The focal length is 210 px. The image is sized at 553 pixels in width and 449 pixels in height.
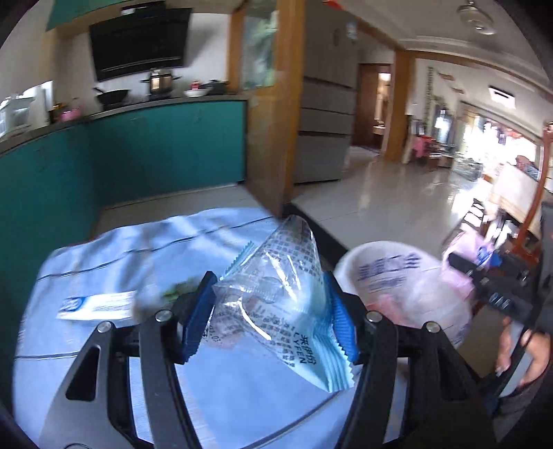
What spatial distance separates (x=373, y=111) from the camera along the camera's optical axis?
13.301ft

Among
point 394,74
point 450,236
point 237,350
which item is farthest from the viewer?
point 394,74

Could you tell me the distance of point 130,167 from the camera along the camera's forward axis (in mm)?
1321

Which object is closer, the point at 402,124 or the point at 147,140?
the point at 147,140

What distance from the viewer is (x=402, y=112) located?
3050 mm

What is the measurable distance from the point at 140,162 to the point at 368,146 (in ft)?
15.517

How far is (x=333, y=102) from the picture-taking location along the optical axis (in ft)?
5.316

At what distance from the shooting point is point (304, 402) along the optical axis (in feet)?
0.467

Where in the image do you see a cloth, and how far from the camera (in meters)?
[114,249], 0.302 meters

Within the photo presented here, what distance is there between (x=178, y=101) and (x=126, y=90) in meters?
0.530

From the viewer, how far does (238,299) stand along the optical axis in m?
0.088

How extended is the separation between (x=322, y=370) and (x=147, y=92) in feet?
6.969

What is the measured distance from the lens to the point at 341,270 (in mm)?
323

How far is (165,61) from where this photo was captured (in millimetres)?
1341

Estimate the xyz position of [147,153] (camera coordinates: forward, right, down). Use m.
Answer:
(1.340, -0.898, -0.509)

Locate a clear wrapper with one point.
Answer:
[277,276]

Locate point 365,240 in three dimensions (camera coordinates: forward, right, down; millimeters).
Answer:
(1274, 633, 120)

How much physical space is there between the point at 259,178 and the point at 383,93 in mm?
4266

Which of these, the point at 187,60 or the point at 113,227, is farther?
the point at 187,60
